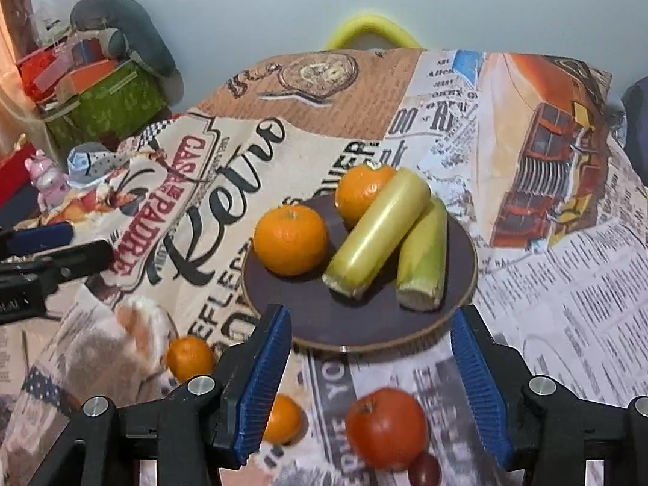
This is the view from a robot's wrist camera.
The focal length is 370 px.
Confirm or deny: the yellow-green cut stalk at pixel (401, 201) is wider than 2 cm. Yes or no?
yes

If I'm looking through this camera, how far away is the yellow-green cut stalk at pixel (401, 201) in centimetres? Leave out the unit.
28.7

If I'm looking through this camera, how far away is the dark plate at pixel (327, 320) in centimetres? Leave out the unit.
27.2

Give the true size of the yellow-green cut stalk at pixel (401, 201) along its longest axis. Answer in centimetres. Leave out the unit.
11.0

